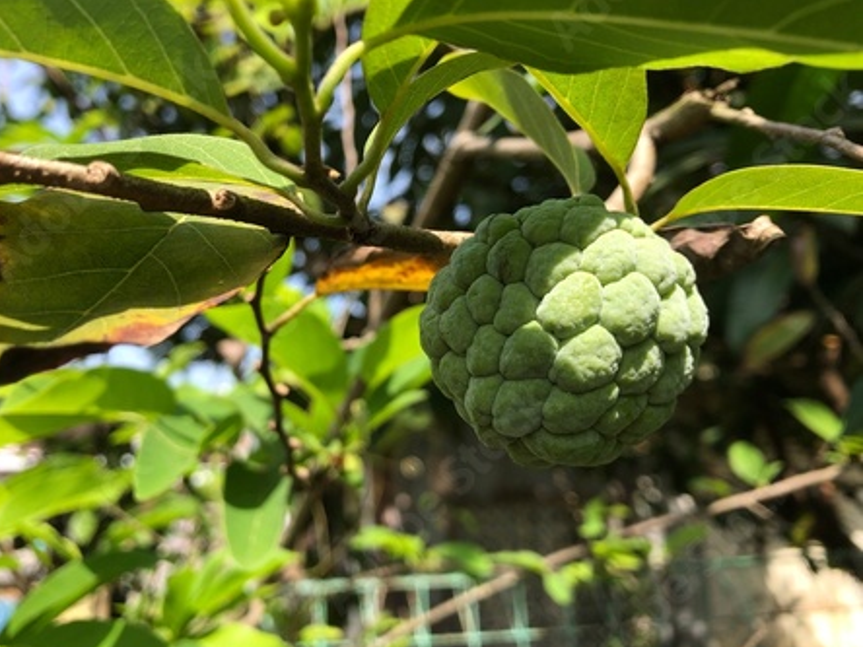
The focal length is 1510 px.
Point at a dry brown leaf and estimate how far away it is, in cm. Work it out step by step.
Pixel: (379, 271)
Endpoints: (317, 280), (446, 263)
Apparent size = √((446 − 317)² + (280 − 263)²) = 130 px
Actual size ≈ 3.7 cm
Depth = focal length × actual size / apparent size = 1510 × 3.7 / 130 = 43.0 cm
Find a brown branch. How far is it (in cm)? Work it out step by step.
Pixel: (271, 377)
Endpoints: (257, 280), (290, 476)
Apparent size = √((290 − 257)² + (476 − 280)²) = 199 px
Actual size ≈ 6.5 cm
Depth = focal length × actual size / apparent size = 1510 × 6.5 / 199 = 49.3 cm
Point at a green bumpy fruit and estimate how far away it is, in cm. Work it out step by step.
Pixel: (564, 331)
Endpoints: (422, 346), (706, 315)
Apparent size = √((706 − 422)² + (346 − 315)²) = 286 px
Actual size ≈ 6.9 cm
Depth = focal length × actual size / apparent size = 1510 × 6.9 / 286 = 36.4 cm
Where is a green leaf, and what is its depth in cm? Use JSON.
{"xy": [98, 271], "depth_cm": 35.3}
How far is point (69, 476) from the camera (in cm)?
62.9
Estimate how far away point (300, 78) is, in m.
0.313
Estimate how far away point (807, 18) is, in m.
0.294
